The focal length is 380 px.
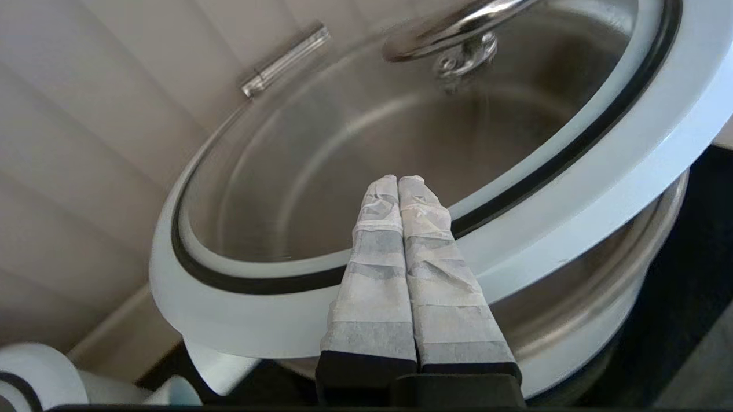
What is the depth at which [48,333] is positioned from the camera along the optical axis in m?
0.390

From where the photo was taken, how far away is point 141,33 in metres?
0.346

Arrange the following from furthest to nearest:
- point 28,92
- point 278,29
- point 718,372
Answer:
point 278,29 > point 28,92 > point 718,372

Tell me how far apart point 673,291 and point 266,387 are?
31.1 centimetres

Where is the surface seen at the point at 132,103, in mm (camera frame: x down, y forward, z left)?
(-98, 359, 223)

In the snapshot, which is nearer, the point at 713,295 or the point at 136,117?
the point at 713,295

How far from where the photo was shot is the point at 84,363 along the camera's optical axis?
0.370 meters

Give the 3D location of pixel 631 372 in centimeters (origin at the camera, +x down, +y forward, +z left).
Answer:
(10.9, 24.1, -17.3)

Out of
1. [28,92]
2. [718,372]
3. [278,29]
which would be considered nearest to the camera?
[718,372]

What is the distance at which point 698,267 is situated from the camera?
0.265 m

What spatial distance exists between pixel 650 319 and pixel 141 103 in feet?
1.515

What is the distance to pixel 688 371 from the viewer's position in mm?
232

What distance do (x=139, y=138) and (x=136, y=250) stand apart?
123 millimetres

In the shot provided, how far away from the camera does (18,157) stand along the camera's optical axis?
0.322 metres

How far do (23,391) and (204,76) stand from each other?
30.0 cm

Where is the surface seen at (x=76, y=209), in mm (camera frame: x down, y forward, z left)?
(3, 355, 276)

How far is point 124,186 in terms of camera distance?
373 millimetres

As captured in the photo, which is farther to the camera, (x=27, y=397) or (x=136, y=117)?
(x=136, y=117)

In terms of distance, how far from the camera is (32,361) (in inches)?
10.13

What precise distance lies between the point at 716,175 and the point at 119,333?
55.8cm

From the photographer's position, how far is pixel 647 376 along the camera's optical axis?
0.237 m

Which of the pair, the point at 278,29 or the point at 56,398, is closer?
the point at 56,398

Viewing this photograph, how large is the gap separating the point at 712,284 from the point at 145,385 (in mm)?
465
